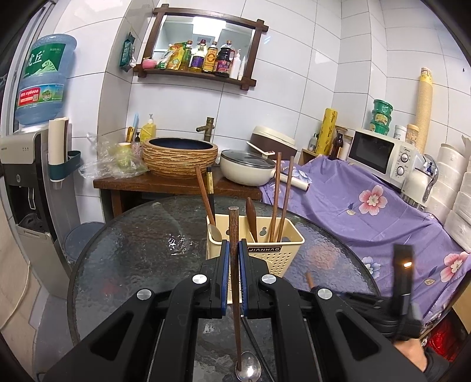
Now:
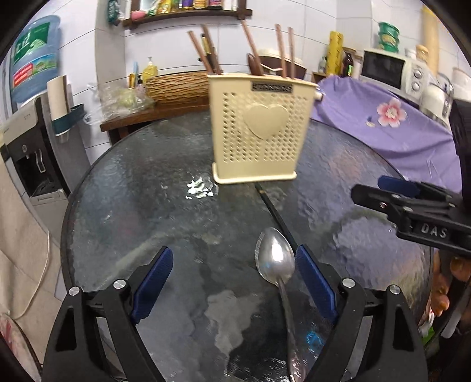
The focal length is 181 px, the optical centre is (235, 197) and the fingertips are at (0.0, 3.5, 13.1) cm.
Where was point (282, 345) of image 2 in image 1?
out of view
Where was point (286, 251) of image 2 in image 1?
[257, 369]
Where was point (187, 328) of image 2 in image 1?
out of view
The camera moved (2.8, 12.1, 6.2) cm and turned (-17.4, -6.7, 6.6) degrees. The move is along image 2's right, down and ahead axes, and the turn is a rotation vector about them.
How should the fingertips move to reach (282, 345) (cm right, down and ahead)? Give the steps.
Match in image 1: out of view, so can't triangulate
Estimated depth ~ 11.1 cm
Right of the camera ~ 4.0 cm
Down from the camera ~ 12.6 cm
Offset = (right, down, depth) - fingertips = (4.0, 12.6, 11.1) - (0.0, 3.5, 13.1) = (4.0, 9.1, -2.0) cm
If I closed now, would that point be between the fingertips? no
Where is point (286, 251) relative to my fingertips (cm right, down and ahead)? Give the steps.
Match in image 1: (257, 369)
Lens distortion: too large to triangulate
Estimated depth ~ 16.5 cm
Right of the camera ~ 4.9 cm
Down from the camera ~ 5.2 cm
Offset = (right, down, depth) - fingertips = (4.9, 5.2, 16.5) - (0.0, 3.5, 13.1) = (4.9, 1.7, 3.4) cm
If I closed now, would that point be between the fingertips? no
